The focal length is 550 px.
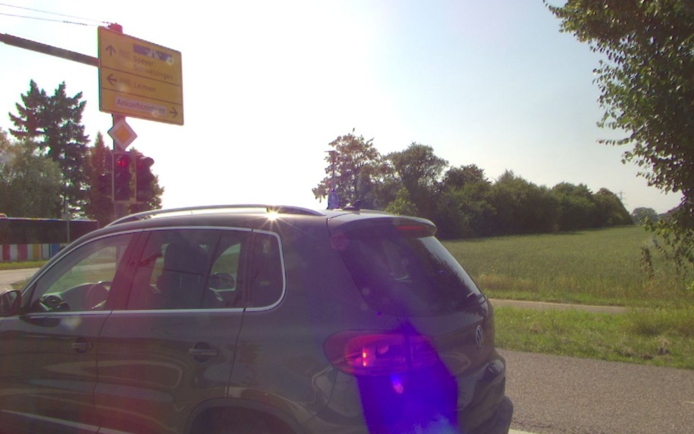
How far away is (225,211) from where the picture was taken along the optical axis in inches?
122

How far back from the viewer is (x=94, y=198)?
2252 inches

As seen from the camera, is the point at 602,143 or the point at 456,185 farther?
the point at 456,185

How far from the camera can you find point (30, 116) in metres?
59.7

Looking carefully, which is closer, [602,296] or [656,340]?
[656,340]

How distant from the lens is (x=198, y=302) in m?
2.76

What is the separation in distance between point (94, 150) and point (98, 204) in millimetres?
6362

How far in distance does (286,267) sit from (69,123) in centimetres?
6694

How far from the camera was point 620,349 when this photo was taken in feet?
24.1

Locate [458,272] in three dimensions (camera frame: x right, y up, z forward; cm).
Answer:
(63, -31, 312)

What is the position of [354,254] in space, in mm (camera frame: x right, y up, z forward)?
(36, -167, 2527)

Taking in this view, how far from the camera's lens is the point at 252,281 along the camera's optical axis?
8.59 ft

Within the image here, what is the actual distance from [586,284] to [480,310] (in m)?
13.6

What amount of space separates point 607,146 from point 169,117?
438 inches

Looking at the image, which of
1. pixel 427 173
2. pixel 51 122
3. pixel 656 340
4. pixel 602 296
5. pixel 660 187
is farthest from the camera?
pixel 51 122

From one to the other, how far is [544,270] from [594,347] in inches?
384

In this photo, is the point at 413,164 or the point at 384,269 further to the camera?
the point at 413,164

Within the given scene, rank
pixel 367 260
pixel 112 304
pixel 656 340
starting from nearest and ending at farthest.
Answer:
1. pixel 367 260
2. pixel 112 304
3. pixel 656 340

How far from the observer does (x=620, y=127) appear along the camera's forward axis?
9.26 metres

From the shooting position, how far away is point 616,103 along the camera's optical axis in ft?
31.3

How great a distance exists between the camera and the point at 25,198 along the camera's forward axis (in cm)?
4598

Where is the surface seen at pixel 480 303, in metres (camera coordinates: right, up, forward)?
(0.70, -0.44, 2.88)

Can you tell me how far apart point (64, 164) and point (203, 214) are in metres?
63.9
